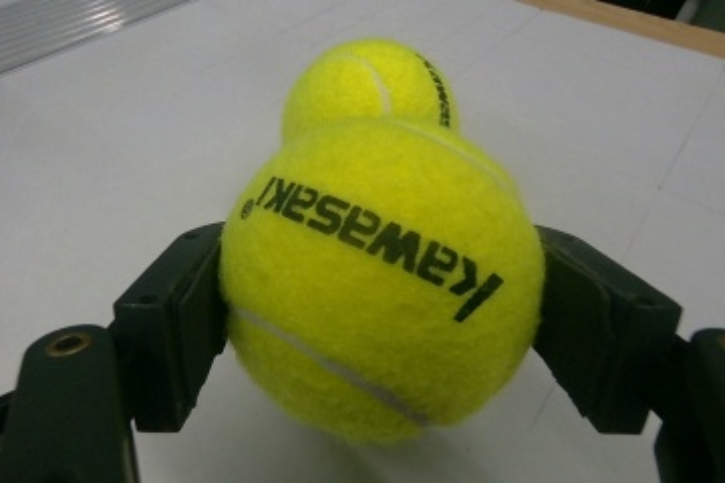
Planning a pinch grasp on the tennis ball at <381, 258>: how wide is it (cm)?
about 5 centimeters

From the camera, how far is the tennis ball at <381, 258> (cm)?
about 6 centimeters

